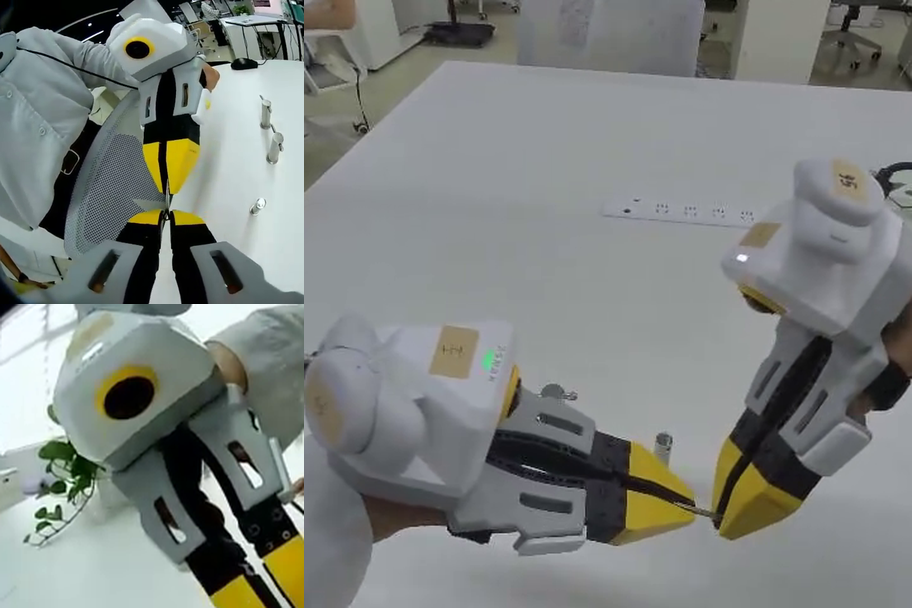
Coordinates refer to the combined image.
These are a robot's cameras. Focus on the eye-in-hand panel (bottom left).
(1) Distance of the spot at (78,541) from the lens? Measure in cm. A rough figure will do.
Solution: Roughly 67 centimeters.
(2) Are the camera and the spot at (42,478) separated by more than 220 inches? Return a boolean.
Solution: False
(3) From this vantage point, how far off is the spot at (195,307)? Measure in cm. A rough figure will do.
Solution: I'd estimate 239 centimeters.
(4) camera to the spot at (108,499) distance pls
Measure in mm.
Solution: The depth is 837 millimeters.
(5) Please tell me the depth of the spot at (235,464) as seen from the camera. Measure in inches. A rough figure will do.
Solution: The spot at (235,464) sits about 6 inches away.
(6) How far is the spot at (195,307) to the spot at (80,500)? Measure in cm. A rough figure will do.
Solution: ~209 centimeters
